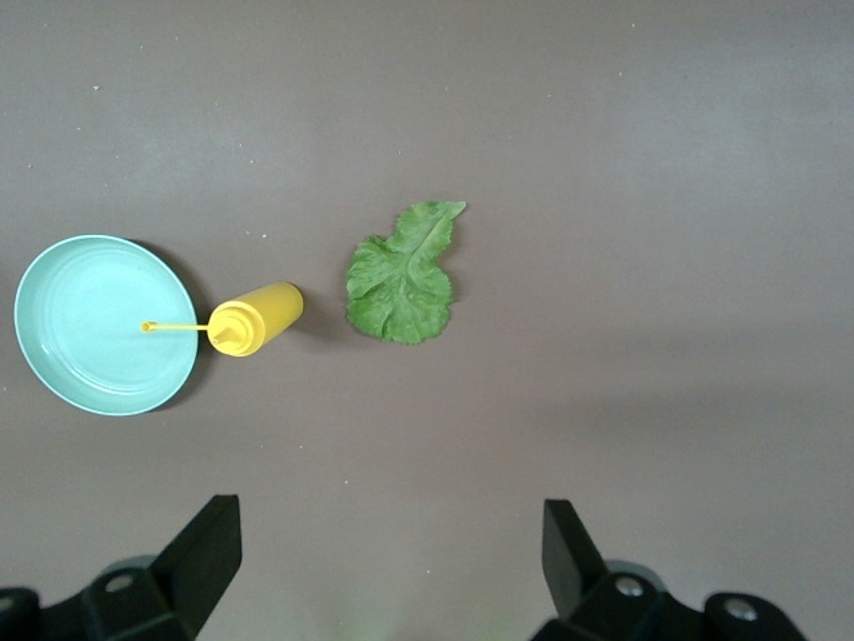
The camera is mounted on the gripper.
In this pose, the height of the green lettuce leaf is 1.8 centimetres.
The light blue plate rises 2.1 centimetres from the table.
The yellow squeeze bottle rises 15.1 centimetres from the table.
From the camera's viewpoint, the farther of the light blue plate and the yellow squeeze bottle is the light blue plate.
